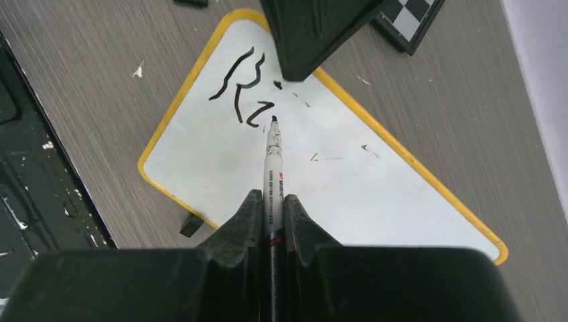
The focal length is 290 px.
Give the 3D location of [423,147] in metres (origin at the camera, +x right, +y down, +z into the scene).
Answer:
(0.223, -0.026, 0.450)

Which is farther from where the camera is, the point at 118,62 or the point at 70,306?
the point at 118,62

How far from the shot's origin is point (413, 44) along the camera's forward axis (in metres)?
0.418

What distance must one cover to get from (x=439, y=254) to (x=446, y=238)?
26.1cm

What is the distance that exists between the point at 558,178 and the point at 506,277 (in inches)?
8.75

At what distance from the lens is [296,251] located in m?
0.076

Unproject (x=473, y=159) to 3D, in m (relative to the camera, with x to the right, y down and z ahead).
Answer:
(0.324, -0.009, 0.482)

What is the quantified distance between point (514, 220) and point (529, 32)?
13.13 inches

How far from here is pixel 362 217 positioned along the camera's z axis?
26.5 centimetres

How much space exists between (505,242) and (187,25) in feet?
2.010

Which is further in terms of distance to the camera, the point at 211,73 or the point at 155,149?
the point at 155,149

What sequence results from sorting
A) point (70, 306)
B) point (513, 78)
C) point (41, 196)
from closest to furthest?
point (70, 306), point (41, 196), point (513, 78)

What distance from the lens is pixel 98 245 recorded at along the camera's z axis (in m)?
0.306

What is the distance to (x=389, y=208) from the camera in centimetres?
25.1

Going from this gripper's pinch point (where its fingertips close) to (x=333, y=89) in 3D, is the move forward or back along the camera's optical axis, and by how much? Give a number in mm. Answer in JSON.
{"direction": "forward", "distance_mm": 48}

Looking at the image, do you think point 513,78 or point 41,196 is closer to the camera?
point 41,196

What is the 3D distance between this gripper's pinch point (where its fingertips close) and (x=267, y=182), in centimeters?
1.3

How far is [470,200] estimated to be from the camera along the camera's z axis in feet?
1.580

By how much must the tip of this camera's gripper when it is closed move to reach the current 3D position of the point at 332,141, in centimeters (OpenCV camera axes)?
(4.3, -3.6, 7.3)

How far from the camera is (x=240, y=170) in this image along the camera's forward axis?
257mm

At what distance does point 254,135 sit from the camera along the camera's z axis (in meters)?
0.231

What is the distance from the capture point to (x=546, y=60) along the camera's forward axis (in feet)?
1.650

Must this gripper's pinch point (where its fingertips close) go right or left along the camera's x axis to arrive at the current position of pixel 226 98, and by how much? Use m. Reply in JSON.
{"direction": "left", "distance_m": 0.037}

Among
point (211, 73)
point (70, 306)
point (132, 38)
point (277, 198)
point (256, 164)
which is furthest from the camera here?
point (132, 38)

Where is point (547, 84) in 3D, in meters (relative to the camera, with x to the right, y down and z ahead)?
(0.480, -0.144, 0.516)

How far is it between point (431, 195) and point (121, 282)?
0.243 meters

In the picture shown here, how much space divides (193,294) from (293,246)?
47 mm
